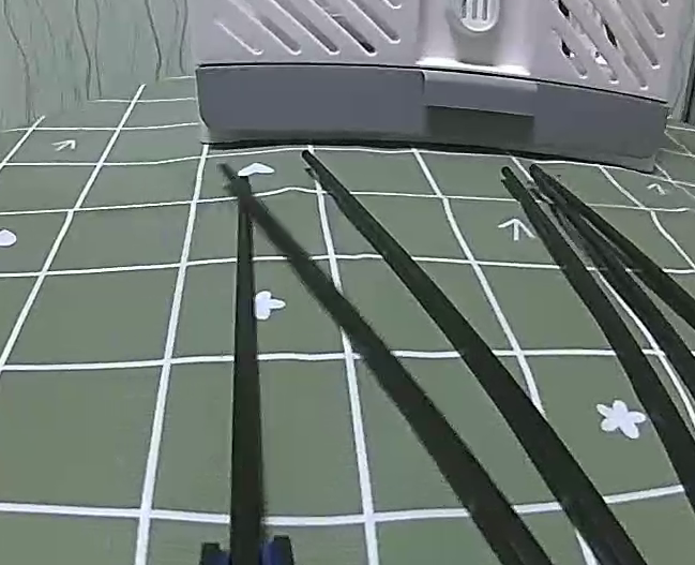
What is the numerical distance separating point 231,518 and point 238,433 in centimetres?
2.3

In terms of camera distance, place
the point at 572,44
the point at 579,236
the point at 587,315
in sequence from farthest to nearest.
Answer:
the point at 572,44
the point at 579,236
the point at 587,315

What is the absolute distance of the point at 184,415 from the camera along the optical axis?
0.15 meters

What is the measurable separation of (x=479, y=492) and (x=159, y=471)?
0.238ft

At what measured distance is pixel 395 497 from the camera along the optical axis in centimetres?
13.8

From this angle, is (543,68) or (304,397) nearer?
(304,397)

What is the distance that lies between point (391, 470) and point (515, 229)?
13.2 cm

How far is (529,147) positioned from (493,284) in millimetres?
128

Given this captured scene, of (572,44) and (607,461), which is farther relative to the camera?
(572,44)

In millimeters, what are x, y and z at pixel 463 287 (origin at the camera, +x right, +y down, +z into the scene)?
(37, 1, 209)

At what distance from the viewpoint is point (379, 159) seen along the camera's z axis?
296mm

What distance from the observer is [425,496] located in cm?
13.9

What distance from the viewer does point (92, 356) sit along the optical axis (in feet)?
0.56

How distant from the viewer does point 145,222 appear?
0.24 metres

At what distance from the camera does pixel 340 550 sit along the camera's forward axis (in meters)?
0.13

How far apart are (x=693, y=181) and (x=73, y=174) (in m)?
0.32

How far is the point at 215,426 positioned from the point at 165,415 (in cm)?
1.3

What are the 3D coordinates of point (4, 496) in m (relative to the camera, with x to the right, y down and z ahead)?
(-0.077, 0.047, 0.128)

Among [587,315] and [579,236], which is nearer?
[587,315]

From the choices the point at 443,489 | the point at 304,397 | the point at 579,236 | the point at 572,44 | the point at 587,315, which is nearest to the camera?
the point at 443,489

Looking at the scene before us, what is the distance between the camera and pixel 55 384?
0.16m

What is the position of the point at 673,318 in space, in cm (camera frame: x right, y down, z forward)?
(11.2, 0.8, 20.7)

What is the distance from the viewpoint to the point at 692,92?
61.7 centimetres
